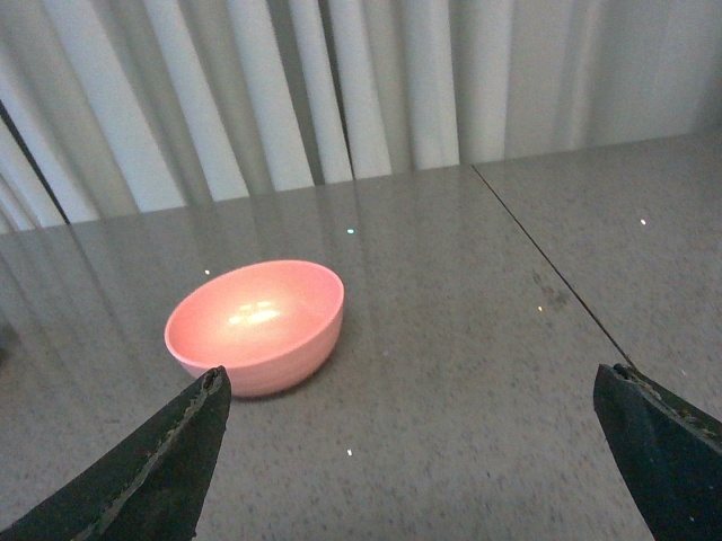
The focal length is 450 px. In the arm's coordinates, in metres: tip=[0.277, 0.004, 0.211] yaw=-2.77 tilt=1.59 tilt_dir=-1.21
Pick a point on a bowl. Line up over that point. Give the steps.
Bowl: pixel (257, 326)
Spot straight below the gripper: below the picture
Offset right in the picture ≈ -0.123 m
Offset up in the picture ≈ 0.249 m
Picture right, in the arm's axes = (cos(yaw), sin(yaw)) = (cos(-2.77), sin(-2.77)) = (-0.932, -0.363)
Picture up, in the arm's axes = (-sin(yaw), cos(yaw)) = (0.363, -0.932)
Move = offset right · picture right + offset up · picture up = -0.123 · (-0.932, -0.363) + 0.249 · (0.363, -0.932) = (0.205, -0.187) m
Goal = tip + move = (0.277, 0.004) + (0.205, -0.187) = (0.482, -0.183) m
Distance to move = √(0.205² + (-0.187)²) = 0.277 m
Already lined up (within 0.02 m)? 0.277 ≥ 0.02, so no
